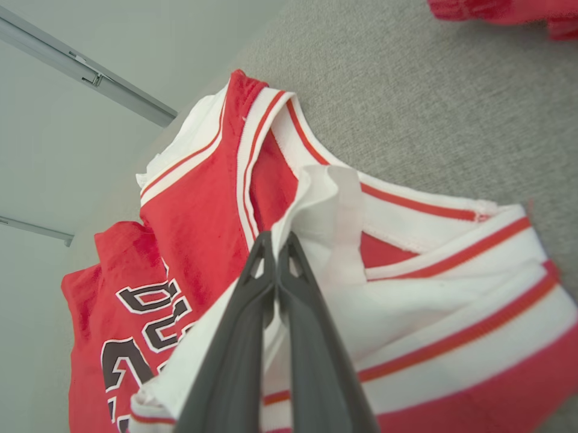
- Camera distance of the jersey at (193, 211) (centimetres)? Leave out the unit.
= 21.6
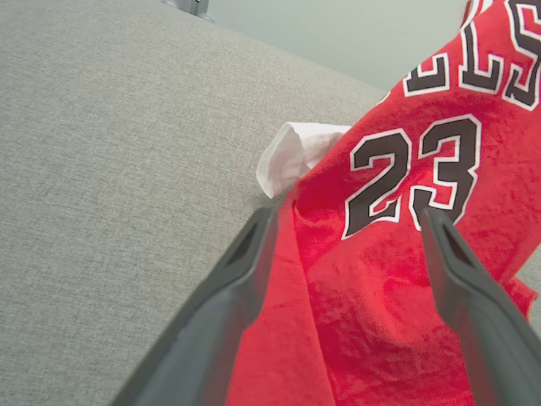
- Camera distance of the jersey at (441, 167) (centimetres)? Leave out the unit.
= 20.2
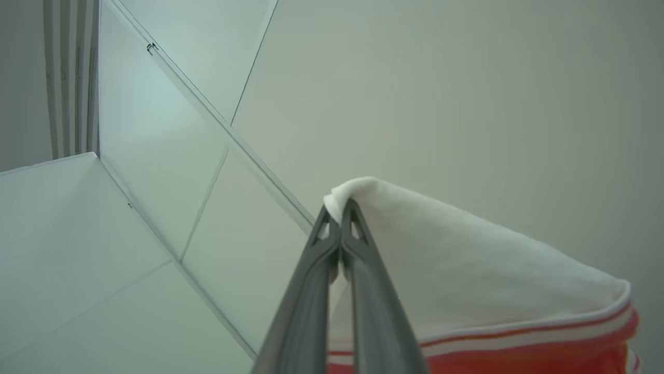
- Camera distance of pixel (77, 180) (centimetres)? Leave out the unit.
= 103.9
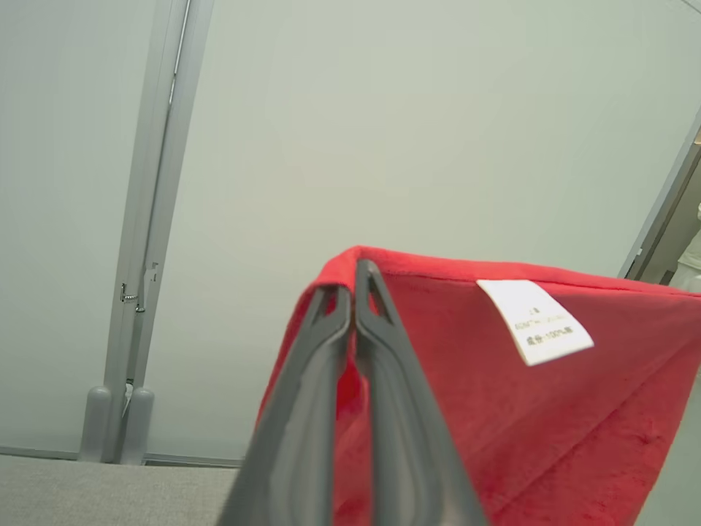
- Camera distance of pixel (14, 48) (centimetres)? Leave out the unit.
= 41.4
